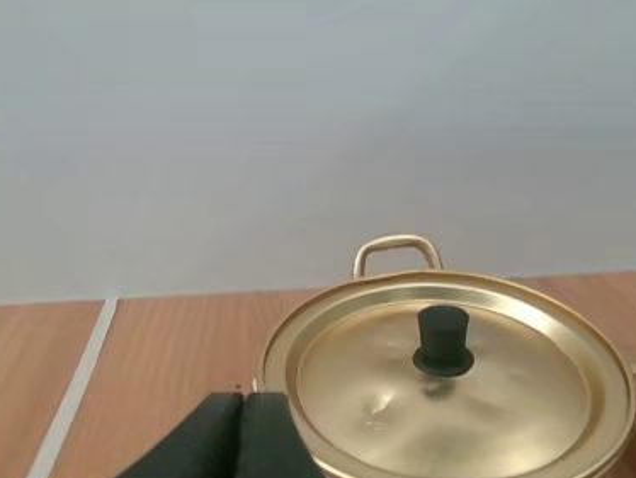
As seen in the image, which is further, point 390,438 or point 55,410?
point 55,410

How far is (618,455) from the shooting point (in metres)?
0.256

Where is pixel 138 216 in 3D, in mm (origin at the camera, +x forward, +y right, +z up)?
(489, -132, 16)

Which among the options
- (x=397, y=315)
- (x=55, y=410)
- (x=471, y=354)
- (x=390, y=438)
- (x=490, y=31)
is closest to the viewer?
(x=390, y=438)

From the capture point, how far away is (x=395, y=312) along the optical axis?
357 mm

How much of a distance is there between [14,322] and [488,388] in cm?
36.7

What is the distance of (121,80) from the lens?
0.444m

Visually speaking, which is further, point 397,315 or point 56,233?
point 56,233

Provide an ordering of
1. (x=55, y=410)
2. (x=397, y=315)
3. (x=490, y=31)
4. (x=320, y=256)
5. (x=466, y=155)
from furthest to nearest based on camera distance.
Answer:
1. (x=320, y=256)
2. (x=466, y=155)
3. (x=490, y=31)
4. (x=55, y=410)
5. (x=397, y=315)

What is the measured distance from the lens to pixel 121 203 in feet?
1.588

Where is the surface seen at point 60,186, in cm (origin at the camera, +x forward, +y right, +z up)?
(47.6, -18.5, 3.8)

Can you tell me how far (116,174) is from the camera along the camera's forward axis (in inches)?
18.64

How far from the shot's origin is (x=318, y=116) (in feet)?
1.508

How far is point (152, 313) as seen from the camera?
19.61 inches

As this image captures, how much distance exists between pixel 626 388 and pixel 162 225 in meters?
0.332

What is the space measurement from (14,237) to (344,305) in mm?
278

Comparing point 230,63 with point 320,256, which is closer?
point 230,63

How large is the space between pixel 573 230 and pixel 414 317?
8.59 inches

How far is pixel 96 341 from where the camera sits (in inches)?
18.45

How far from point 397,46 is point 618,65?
0.152m

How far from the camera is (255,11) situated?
426mm

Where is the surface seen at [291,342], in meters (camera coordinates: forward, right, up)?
(0.329, -0.013, -0.052)

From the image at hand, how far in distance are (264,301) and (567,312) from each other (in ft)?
0.776
